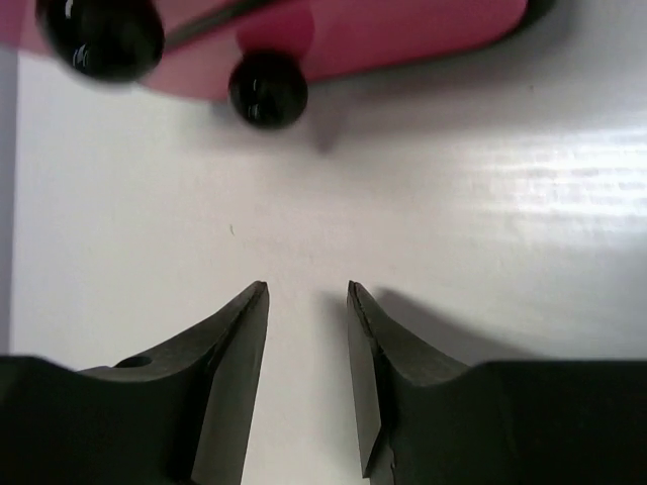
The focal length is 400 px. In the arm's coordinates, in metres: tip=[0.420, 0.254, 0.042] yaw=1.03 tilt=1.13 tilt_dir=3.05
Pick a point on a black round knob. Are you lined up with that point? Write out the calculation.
Black round knob: at (108, 39)
Where the gripper would land if lowered straight down: (349, 290)
Gap right in the image: about 0.002 m
Gap up in the image: about 0.065 m
Image right, in the arm's axes = (cos(yaw), sin(yaw)) = (cos(1.03), sin(1.03)) = (0.515, 0.857)
Image up, in the arm's axes = (-sin(yaw), cos(yaw)) = (-0.857, 0.515)
Move = gap right * image right + gap up * image up = 0.002 * (0.515, 0.857) + 0.065 * (-0.857, 0.515) = (-0.055, 0.035) m
Target = tip + move = (0.420, 0.254) + (-0.055, 0.035) = (0.365, 0.289) m
Length of the move = sqrt((-0.055)^2 + 0.035^2) = 0.065 m
Lined up (within 0.02 m)? 0.065 >= 0.02, so no
